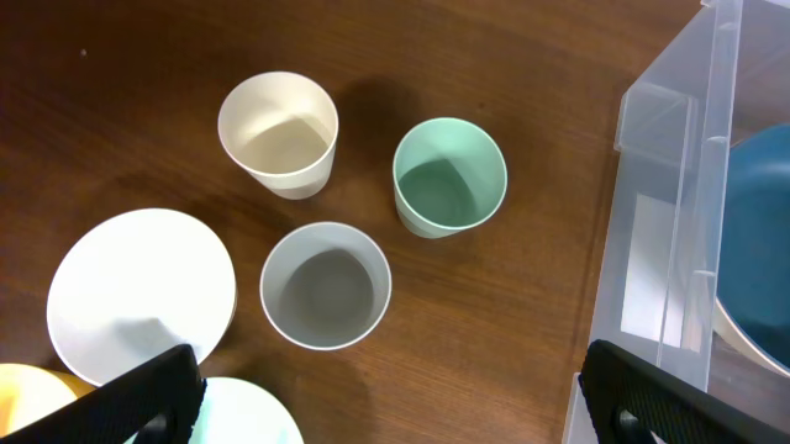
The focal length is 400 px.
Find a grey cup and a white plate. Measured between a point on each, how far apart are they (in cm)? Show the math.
Grey cup: pixel (326, 286), depth ≈ 32.1 cm
White plate: pixel (141, 294), depth ≈ 30.8 cm
Offset in the image plane ≈ 14.2 cm
Depth offset = 32.1 − 30.8 = 1.3 cm
Distance = √(offset in the image plane² + depth offset²) = √(14.2² + 1.3²) = 14.3 cm
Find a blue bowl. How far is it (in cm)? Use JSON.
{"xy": [759, 234], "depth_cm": 36.0}
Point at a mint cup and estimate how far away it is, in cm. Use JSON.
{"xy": [449, 175], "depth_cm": 34.1}
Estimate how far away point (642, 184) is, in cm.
31.0
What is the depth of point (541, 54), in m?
0.40
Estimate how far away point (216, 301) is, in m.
0.31
